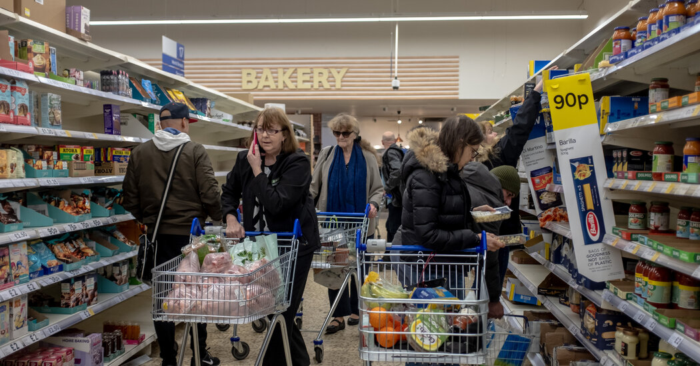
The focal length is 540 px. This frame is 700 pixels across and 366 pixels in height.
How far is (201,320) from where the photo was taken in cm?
221

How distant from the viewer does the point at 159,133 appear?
334cm

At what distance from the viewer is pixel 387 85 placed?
42.9ft

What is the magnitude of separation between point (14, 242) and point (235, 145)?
4638 mm

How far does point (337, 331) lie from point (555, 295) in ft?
5.75

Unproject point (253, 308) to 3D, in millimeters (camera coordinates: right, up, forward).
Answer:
(-414, -538, 2312)

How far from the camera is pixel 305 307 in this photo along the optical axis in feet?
17.4

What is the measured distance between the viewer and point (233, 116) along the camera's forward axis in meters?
7.86

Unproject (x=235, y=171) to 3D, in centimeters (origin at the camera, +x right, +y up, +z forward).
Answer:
(-64, 7, 300)

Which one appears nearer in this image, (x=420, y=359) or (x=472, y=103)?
(x=420, y=359)

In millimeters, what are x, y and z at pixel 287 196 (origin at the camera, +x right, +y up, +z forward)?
(-313, -67, 2701)

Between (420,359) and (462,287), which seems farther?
(462,287)

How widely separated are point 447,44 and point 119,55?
1020 centimetres

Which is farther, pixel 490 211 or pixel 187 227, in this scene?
pixel 187 227

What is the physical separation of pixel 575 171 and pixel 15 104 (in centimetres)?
299

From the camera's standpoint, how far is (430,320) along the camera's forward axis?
2.02 metres

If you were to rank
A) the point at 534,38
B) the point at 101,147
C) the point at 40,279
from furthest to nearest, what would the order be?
the point at 534,38
the point at 101,147
the point at 40,279

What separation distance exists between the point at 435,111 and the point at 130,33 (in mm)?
8710

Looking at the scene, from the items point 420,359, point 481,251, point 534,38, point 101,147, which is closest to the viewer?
point 420,359

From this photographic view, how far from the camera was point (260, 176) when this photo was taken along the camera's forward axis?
8.82 ft

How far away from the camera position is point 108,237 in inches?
148

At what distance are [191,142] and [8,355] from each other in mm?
1547

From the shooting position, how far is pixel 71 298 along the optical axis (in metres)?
3.32
